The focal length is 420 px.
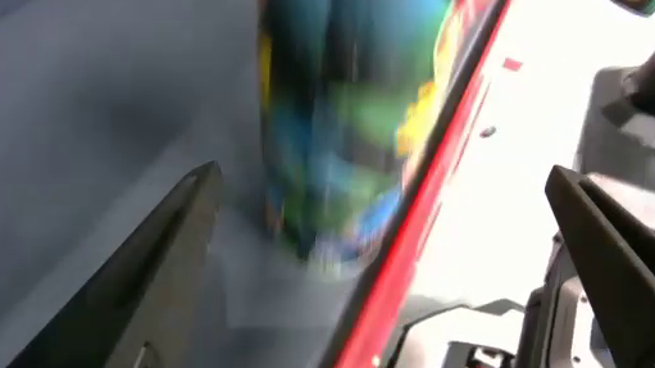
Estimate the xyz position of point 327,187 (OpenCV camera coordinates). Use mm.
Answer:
(0, 2, 163)

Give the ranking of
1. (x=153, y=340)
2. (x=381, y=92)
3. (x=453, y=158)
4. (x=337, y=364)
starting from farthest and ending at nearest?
(x=453, y=158) → (x=337, y=364) → (x=381, y=92) → (x=153, y=340)

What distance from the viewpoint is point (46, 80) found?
10.62 inches

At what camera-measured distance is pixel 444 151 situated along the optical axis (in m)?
0.268

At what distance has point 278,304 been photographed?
212mm

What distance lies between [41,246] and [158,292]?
172 millimetres

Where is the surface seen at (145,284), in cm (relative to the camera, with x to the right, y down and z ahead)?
(-3.6, 2.0, 8.5)

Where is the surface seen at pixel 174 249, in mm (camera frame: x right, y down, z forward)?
(-34, 15, 96)

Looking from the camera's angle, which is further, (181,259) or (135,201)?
(135,201)

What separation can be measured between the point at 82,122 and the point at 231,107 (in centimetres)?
8.5

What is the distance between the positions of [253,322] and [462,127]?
7.19 inches

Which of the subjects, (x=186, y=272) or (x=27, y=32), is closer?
(x=186, y=272)

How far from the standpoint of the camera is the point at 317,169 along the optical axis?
0.519ft

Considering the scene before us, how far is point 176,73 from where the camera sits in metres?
0.281

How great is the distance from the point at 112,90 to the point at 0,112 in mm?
59

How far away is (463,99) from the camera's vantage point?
296 mm

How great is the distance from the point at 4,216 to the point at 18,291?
0.143 feet

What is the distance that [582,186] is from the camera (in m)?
0.108

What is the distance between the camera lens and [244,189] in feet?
0.799

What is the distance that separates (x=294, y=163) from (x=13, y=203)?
0.544 feet

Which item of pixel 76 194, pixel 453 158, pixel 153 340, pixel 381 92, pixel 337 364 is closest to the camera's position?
pixel 153 340

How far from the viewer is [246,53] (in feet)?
0.975

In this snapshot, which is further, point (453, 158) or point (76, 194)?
point (453, 158)
